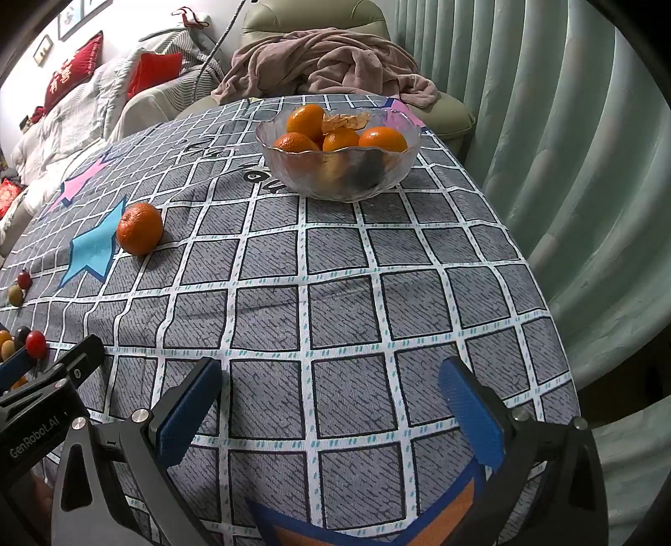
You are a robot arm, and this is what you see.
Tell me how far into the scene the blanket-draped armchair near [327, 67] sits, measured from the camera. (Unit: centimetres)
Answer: About 57.7 cm.
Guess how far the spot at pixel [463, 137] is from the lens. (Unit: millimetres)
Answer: It's 642 mm away.
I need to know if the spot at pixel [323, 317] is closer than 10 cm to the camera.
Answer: no
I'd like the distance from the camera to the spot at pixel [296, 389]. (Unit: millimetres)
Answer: Looks like 107 mm.
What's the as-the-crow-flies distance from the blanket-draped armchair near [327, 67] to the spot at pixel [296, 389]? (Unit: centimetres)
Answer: 85.4 cm or so.
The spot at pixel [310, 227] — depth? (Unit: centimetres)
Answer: The spot at pixel [310, 227] sits about 16.5 cm away.
